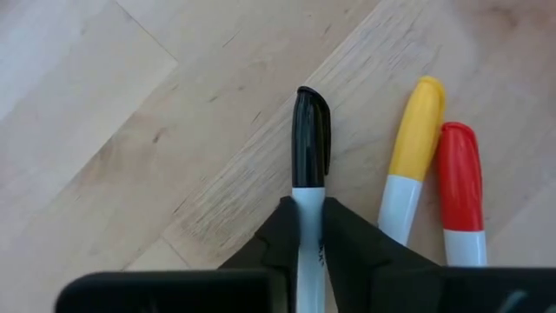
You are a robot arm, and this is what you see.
(1) Sorting the image centre and the yellow-capped marker at (423,116) by x ascending, which comes first, the centre or the object?
Solution: the centre
(2) From the camera's spot, on which side of the red-capped marker at (458,148) should I tell someone to look for the black cap at (311,111), right or left?
Solution: left
(3) With x growing to the right, is centre_x minus the yellow-capped marker at (423,116)'s x less than zero?
Solution: yes
(4) Moving the center of a region of interest from the black cap at (311,111) over to the red-capped marker at (458,148), is the horizontal move to the left or right?
Solution: right
